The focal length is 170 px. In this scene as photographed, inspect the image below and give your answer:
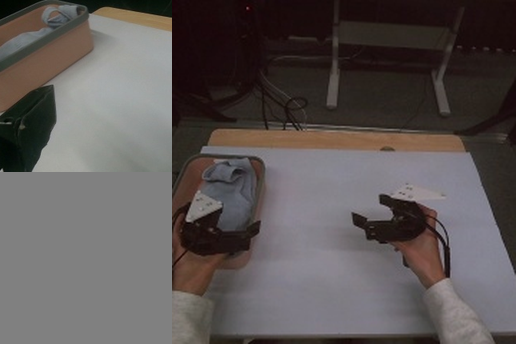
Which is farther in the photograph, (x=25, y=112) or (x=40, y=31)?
(x=40, y=31)

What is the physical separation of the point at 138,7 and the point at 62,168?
1532mm

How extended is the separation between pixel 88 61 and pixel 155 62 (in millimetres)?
140

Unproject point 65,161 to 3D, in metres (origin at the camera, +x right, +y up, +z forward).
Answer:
(-0.026, -0.098, 0.232)

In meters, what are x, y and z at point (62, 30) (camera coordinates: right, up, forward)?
(-0.042, 0.099, 0.319)

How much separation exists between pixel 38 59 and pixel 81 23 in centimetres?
10.6

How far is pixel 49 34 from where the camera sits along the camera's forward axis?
0.31 m

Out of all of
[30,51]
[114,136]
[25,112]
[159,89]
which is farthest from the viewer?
[30,51]

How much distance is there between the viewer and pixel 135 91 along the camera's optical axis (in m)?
0.28

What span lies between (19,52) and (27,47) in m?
0.01

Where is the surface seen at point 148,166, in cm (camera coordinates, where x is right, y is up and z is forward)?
(7.2, -9.4, 19.3)

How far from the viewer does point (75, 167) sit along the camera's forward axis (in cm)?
22.2

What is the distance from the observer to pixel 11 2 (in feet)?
2.08

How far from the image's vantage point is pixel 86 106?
28.8 centimetres

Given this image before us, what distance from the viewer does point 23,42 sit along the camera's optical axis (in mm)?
379

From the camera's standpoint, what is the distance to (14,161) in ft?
0.22

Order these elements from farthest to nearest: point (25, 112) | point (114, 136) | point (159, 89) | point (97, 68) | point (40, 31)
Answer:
point (40, 31) → point (97, 68) → point (159, 89) → point (114, 136) → point (25, 112)

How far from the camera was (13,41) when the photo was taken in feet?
1.27

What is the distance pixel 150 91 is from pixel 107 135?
99 millimetres

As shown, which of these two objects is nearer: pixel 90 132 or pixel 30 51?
pixel 90 132

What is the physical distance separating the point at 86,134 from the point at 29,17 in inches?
13.79

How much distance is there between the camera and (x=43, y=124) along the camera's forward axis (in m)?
0.08

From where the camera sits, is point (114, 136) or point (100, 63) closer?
point (114, 136)
